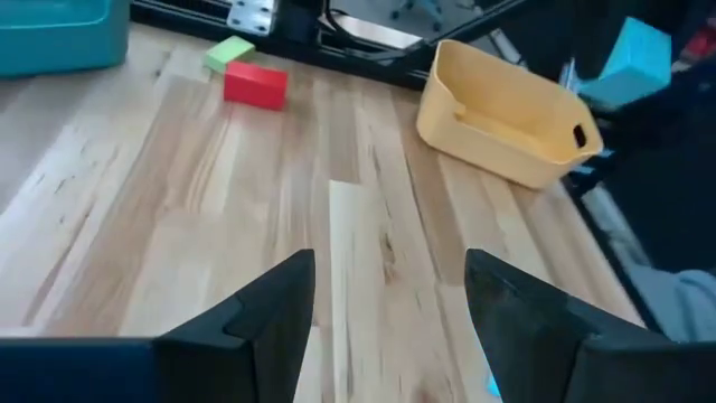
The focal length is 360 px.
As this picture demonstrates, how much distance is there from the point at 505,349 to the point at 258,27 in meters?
0.468

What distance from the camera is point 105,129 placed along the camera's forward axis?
306mm

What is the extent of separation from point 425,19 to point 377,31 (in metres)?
2.829

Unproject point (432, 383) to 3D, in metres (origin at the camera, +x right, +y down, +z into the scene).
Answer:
(0.050, 0.125, 0.253)

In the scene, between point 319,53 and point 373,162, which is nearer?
point 373,162

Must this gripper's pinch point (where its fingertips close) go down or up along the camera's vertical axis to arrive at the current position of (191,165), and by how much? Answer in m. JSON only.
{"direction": "up", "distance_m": 0.053}

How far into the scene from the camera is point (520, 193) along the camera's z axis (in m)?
0.432

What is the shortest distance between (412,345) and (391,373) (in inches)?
1.09

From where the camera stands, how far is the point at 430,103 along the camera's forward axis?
402 mm

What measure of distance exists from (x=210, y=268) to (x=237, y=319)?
21.3 cm

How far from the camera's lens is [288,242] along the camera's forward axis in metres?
0.291

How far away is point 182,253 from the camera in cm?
25.8

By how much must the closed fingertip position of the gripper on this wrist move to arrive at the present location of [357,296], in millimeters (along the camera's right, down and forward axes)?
(-12, 51, 169)

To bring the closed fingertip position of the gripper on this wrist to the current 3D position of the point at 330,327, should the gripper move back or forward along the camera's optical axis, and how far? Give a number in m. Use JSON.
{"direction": "forward", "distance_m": 0.147}

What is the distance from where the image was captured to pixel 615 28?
7.48 inches

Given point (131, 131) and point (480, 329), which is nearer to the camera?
point (480, 329)

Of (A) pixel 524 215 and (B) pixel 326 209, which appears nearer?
(B) pixel 326 209

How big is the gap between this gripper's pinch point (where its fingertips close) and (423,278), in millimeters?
209

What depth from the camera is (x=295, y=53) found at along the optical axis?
46.0 cm

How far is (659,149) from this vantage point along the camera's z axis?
626 mm

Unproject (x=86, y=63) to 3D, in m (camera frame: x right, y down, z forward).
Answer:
(-0.253, -0.130, 0.331)

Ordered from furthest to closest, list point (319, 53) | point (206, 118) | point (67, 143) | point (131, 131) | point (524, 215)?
point (319, 53), point (524, 215), point (206, 118), point (131, 131), point (67, 143)

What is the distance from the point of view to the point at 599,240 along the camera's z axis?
0.419 m

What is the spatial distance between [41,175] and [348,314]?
24.6cm

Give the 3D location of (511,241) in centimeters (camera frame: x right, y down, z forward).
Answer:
(15.6, 3.8, 37.3)

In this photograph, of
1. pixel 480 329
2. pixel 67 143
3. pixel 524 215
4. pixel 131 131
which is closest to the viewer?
pixel 480 329

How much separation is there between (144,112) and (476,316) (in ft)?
1.144
